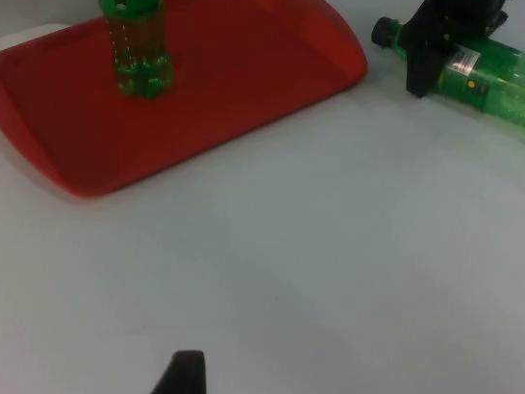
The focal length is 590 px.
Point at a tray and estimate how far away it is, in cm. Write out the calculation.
Position in the image: (227, 92)
Edges: (8, 139), (338, 13)
Span in pixels = √((338 − 8)² + (139 − 13)²) = 353 px
Actual span ≈ 37.9 cm
Depth = focal length × actual span ÷ span in pixels = 590 × 37.9 ÷ 353 = 63.3 cm
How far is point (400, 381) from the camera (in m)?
0.413
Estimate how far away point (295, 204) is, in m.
0.521
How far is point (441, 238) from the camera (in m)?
0.495
